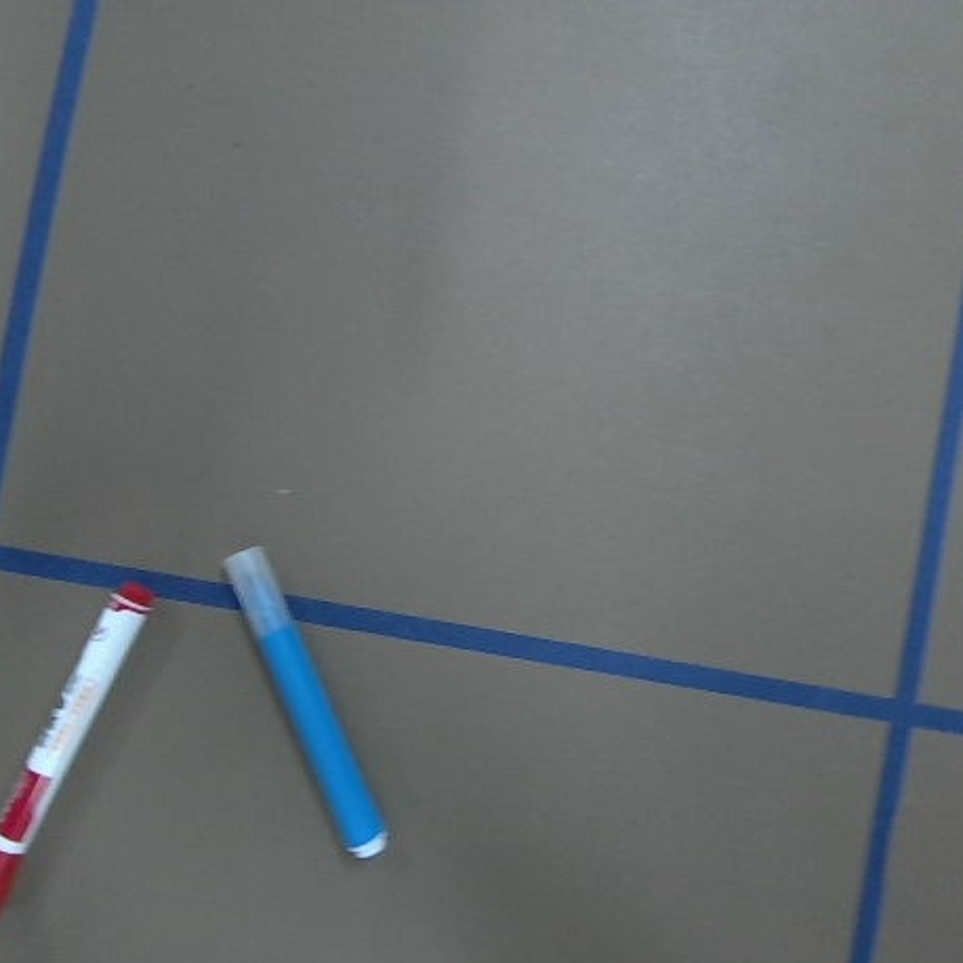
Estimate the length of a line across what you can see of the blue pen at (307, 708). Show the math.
Real size ≈ 13.7 cm
Endpoints: (239, 554), (373, 855)
Apparent size = √((373 - 239)² + (855 - 554)²) = 329 px
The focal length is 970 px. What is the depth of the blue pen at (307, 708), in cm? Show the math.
Depth = focal length × real size / apparent size = 970 × 13.7 / 329 = 40.4 cm
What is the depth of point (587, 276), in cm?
43.3
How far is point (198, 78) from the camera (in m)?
0.430
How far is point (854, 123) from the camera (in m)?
0.443
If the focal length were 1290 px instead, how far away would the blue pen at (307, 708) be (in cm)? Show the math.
Depth = focal length × real size / apparent size = 1290 × 13.7 / 329 = 53.7 cm
